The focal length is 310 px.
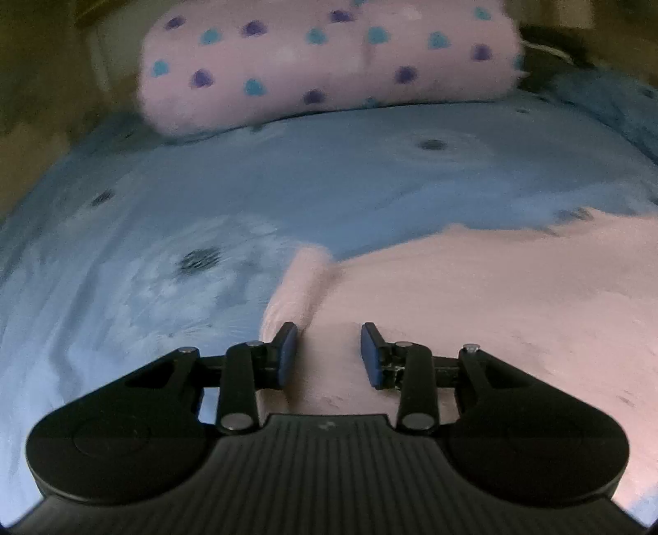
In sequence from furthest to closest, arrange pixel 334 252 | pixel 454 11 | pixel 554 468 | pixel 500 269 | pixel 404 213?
pixel 454 11 > pixel 404 213 > pixel 334 252 > pixel 500 269 > pixel 554 468

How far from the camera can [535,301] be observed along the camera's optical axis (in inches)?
6.11

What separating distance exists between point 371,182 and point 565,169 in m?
0.28

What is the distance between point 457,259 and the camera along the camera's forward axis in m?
0.19

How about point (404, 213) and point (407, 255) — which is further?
point (404, 213)

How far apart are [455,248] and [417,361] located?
5.14 inches

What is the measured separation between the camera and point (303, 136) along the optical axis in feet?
1.62

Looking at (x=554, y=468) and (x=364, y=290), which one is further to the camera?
(x=364, y=290)

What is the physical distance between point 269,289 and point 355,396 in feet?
0.36

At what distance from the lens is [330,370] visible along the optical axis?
0.14 m

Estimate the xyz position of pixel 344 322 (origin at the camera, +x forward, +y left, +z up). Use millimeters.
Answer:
(167, -8, -34)

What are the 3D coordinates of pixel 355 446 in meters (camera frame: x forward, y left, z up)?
(0.053, -0.005, -0.037)

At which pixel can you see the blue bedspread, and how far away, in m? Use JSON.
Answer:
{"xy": [287, 181], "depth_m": 0.361}

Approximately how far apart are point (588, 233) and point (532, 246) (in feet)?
0.26

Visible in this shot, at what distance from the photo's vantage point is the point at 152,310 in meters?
0.21

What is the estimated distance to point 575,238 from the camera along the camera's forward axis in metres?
0.19

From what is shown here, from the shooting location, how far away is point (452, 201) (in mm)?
279

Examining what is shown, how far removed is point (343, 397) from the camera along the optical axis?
13.3 cm

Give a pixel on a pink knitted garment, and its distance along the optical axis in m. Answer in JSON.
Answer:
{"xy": [472, 296], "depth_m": 0.166}
